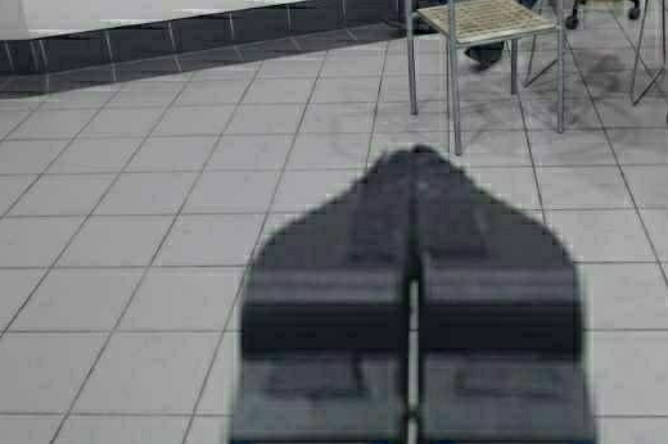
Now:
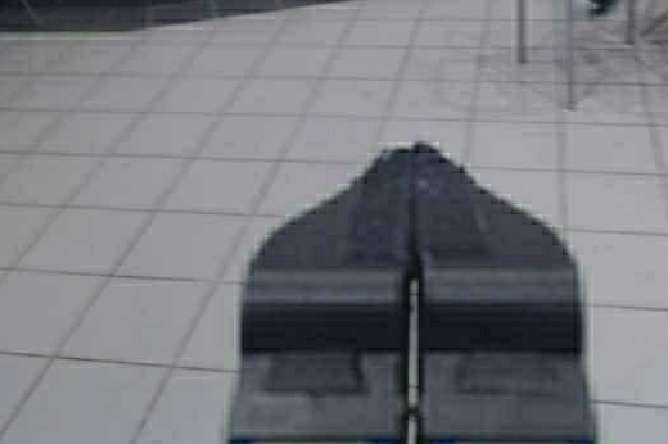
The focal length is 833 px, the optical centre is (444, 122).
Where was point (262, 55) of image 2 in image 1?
[162, 116]
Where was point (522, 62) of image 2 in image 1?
[414, 113]
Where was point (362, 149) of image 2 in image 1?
[261, 200]
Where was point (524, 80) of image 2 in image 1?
[416, 130]
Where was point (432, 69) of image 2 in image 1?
[328, 124]
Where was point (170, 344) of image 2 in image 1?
[67, 393]
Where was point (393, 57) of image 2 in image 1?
[291, 113]
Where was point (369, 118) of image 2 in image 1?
[267, 171]
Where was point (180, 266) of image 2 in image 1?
[78, 318]
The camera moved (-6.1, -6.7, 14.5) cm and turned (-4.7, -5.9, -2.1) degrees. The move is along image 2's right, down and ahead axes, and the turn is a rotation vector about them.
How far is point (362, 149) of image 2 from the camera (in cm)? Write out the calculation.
Same point in image 1: (261, 200)
Lens distortion: small
Corrected for the turn = (261, 200) rotated by (4.7, 5.9, 2.1) degrees = (348, 126)
Shift in y = 126 − 149 = -23 px
Pixels from centre = 126 − 122 = 4 px
Depth = (focal length × move down − pixels from centre × move ahead) ÷ shift = (833 × (-6.7) − 4 × 14.5) ÷ (-23) = (-5581.1 − 58) ÷ (-23) = -5639.1 ÷ (-23) = 245.2 cm
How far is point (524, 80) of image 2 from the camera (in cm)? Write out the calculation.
Same point in image 1: (416, 130)
Lens distortion: small
Corrected for the turn = (416, 130) rotated by (4.7, 5.9, 2.1) degrees = (503, 62)
Shift in x = 503 − 524 = -21 px
Pixels from centre = 503 − 444 = 59 px
Depth = (focal length × move right − pixels from centre × move ahead) ÷ shift = (833 × (-6.1) − 59 × 14.5) ÷ (-21) = (-5081.3 − 855.5) ÷ (-21) = -5936.8 ÷ (-21) = 282.7 cm
